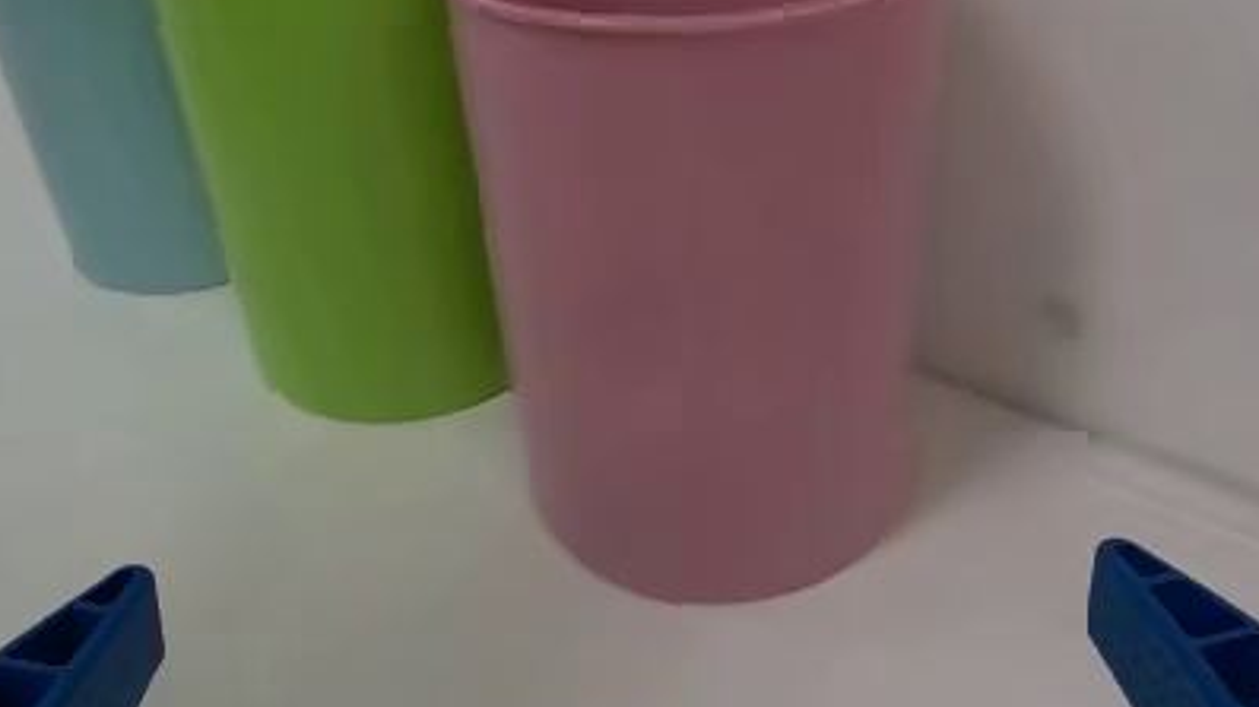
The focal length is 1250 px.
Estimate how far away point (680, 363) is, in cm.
38.3
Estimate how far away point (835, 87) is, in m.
0.340
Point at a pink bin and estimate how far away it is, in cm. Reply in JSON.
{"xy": [702, 160], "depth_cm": 34.5}
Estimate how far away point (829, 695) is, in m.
0.395
